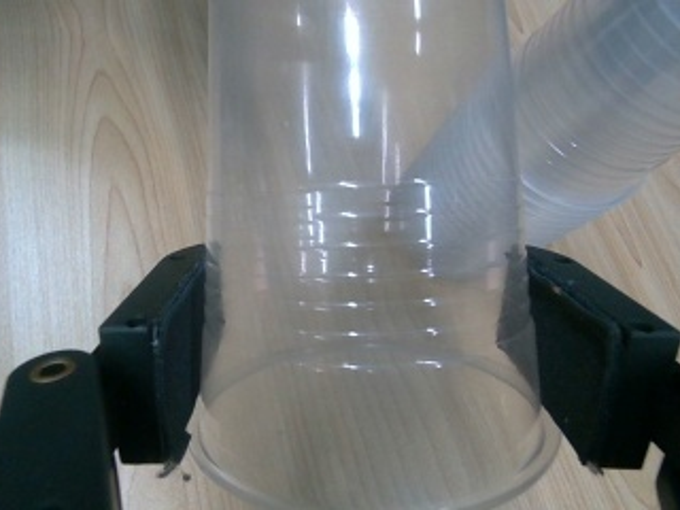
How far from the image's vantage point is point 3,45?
221 mm

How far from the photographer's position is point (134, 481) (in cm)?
17.6

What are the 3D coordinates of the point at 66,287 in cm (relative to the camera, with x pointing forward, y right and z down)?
(19.3, -11.8, 1.4)

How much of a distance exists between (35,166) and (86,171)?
0.02 m

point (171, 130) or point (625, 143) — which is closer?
point (625, 143)

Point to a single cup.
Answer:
[360,243]

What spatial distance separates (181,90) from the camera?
240 millimetres

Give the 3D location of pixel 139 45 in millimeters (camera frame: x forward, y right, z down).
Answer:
(242, -108, -113)

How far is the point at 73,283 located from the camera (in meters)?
0.19

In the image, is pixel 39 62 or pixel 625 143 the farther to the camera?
pixel 39 62

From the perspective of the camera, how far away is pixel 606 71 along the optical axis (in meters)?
0.13

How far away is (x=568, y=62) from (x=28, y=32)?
0.822ft

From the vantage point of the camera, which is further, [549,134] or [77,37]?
[77,37]

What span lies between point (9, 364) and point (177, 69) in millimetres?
165

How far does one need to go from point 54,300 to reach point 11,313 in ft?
0.05

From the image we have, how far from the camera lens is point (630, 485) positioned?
0.23m

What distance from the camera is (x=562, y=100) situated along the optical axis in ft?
0.46

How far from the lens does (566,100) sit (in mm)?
140
